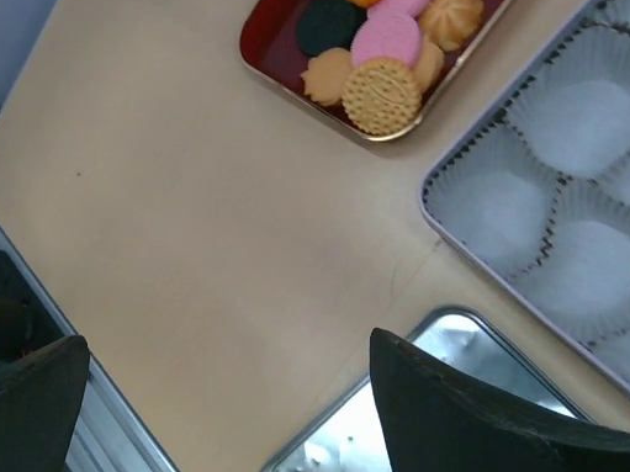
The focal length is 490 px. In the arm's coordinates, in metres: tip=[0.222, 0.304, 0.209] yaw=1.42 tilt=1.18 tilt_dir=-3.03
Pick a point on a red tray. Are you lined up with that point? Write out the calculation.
Red tray: at (273, 56)
Where the gripper would land if lowered straight down: (396, 368)
Gap right in the picture ≈ -0.067 m
Gap up in the picture ≈ 0.237 m
Picture right, in the arm's axes = (cos(yaw), sin(yaw)) = (cos(1.42), sin(1.42)) = (0.150, 0.989)
Picture up, in the arm's axes = (-sin(yaw), cos(yaw)) = (-0.989, 0.150)
Move = gap right × picture right + gap up × picture up = -0.067 × (0.150, 0.989) + 0.237 × (-0.989, 0.150) = (-0.244, -0.031) m
Target = tip + move = (0.222, 0.304) + (-0.244, -0.031) = (-0.022, 0.273) m
Length of the move = √((-0.244)² + (-0.031)²) = 0.246 m
Lined up (within 0.02 m)? 0.246 ≥ 0.02, so no
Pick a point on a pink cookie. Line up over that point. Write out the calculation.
Pink cookie: at (391, 33)
Where the gripper would land if lowered straight down: (396, 368)
Gap right in the picture ≈ 0.025 m
Gap up in the picture ≈ 0.199 m
Picture right, in the arm's axes = (cos(yaw), sin(yaw)) = (cos(1.42), sin(1.42)) = (0.150, 0.989)
Picture up, in the arm's axes = (-sin(yaw), cos(yaw)) = (-0.989, 0.150)
Move = gap right × picture right + gap up × picture up = 0.025 × (0.150, 0.989) + 0.199 × (-0.989, 0.150) = (-0.193, 0.055) m
Target = tip + move = (0.222, 0.304) + (-0.193, 0.055) = (0.029, 0.359) m
Length of the move = √((-0.193)² + 0.055²) = 0.201 m
Lined up before the move (within 0.02 m)? 0.201 ≥ 0.02, so no
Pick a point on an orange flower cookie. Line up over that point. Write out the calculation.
Orange flower cookie: at (451, 19)
Where the gripper would land if lowered straight down: (396, 368)
Gap right in the picture ≈ 0.059 m
Gap up in the picture ≈ 0.205 m
Picture right, in the arm's axes = (cos(yaw), sin(yaw)) = (cos(1.42), sin(1.42)) = (0.150, 0.989)
Picture up, in the arm's axes = (-sin(yaw), cos(yaw)) = (-0.989, 0.150)
Move = gap right × picture right + gap up × picture up = 0.059 × (0.150, 0.989) + 0.205 × (-0.989, 0.150) = (-0.194, 0.089) m
Target = tip + move = (0.222, 0.304) + (-0.194, 0.089) = (0.028, 0.393) m
Length of the move = √((-0.194)² + 0.089²) = 0.213 m
Lined up before the move (within 0.02 m)? 0.213 ≥ 0.02, so no
